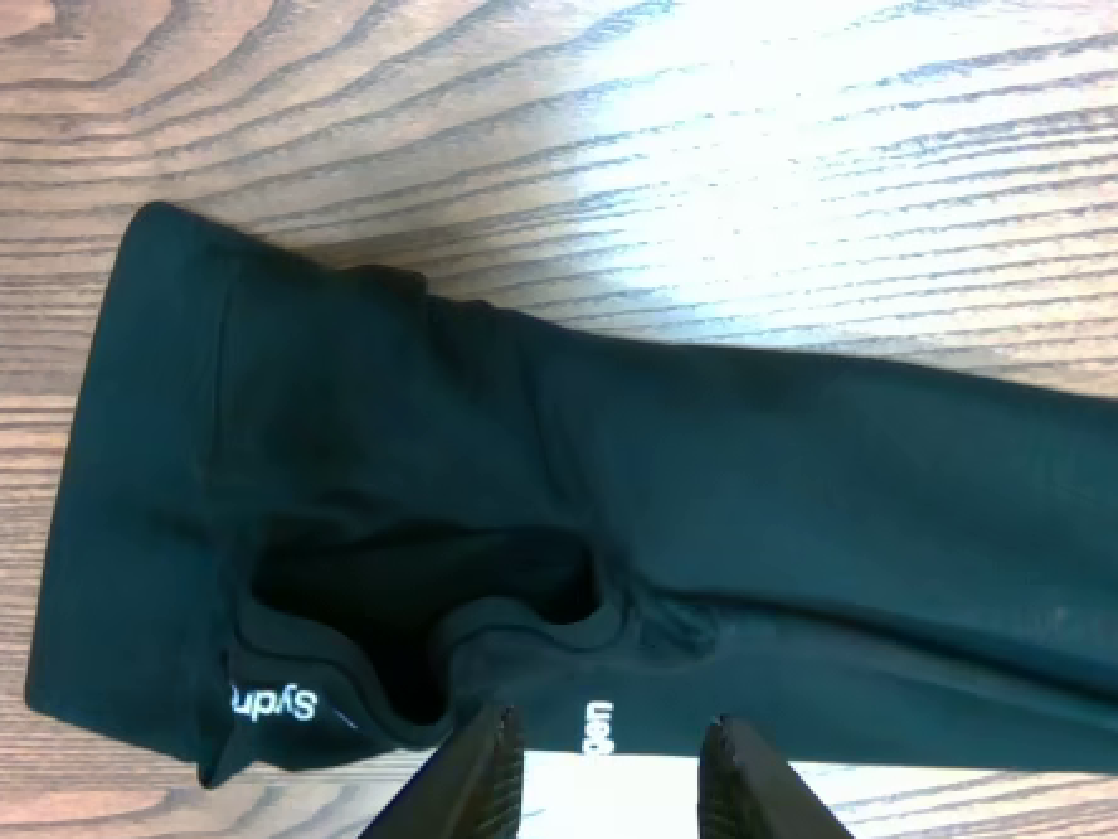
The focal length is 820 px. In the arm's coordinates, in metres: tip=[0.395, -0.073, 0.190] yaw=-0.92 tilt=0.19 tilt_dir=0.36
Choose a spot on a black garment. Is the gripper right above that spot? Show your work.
Black garment: at (431, 505)
Going straight down, the gripper lands at: (584, 405)
Offset right in the picture ≈ -0.052 m
Offset up in the picture ≈ -0.033 m
Picture right, in the arm's axes = (cos(yaw), sin(yaw)) = (cos(-0.92), sin(-0.92)) = (0.606, -0.796)
Picture up, in the arm's axes = (-sin(yaw), cos(yaw)) = (0.796, 0.606)
Move = offset right × picture right + offset up × picture up = -0.052 × (0.606, -0.796) + (-0.033) × (0.796, 0.606) = (-0.058, 0.021) m
Goal = tip + move = (0.395, -0.073) + (-0.058, 0.021) = (0.337, -0.052) m
Distance to move = √((-0.058)² + 0.021²) = 0.062 m
Lined up (within 0.02 m)? 0.062 ≥ 0.02, so no
